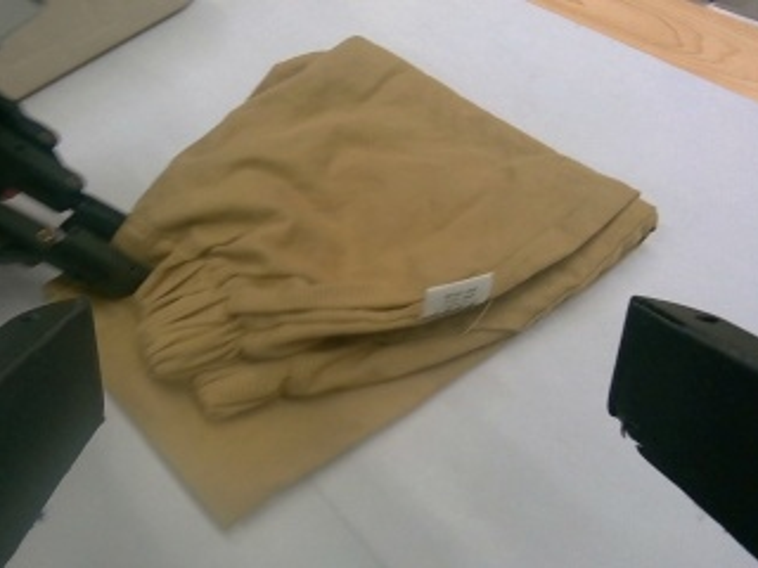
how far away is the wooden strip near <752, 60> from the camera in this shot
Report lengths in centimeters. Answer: 31.3
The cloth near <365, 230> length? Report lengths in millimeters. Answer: 225
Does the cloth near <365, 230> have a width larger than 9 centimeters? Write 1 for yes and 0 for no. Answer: 1
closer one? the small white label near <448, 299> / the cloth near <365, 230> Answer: small white label
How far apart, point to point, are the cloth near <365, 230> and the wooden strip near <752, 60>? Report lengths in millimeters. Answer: 283
